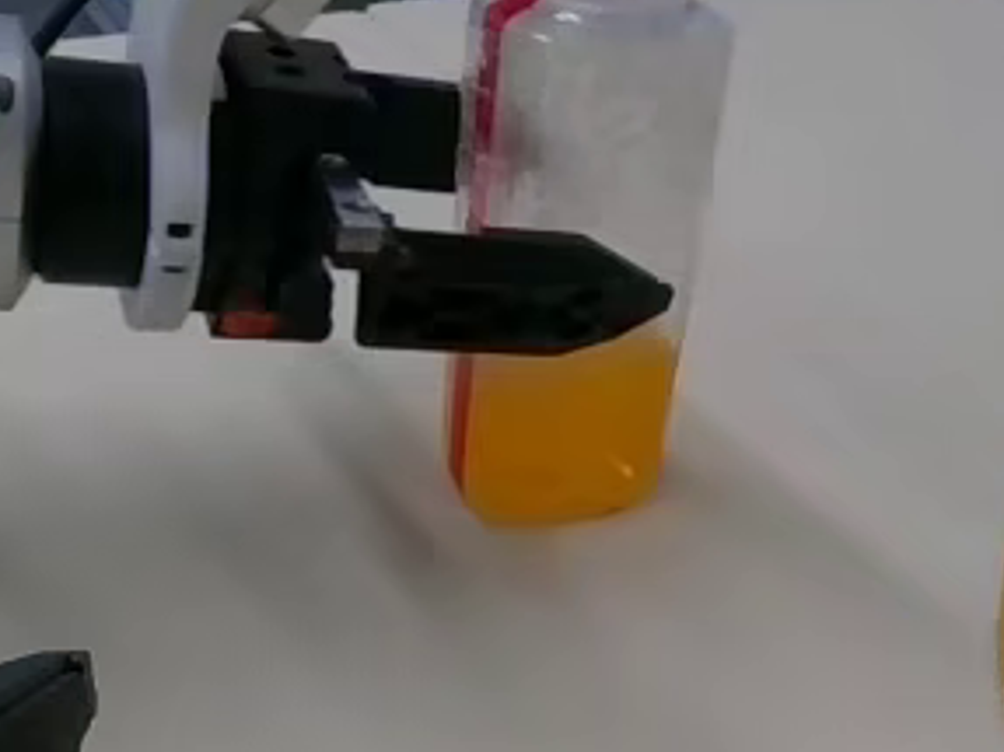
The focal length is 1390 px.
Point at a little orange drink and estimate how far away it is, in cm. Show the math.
Pixel: (561, 431)
Edge pixels: (468, 183), (708, 202)
Apparent span = sqrt((708 - 468)**2 + (202 - 183)**2) = 241 px
Physical span ~ 5.8 cm
Distance = focal length * physical span / apparent span = 1390 * 5.8 / 241 = 33.5 cm
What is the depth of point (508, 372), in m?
0.34
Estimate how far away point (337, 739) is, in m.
0.31
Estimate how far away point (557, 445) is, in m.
0.36
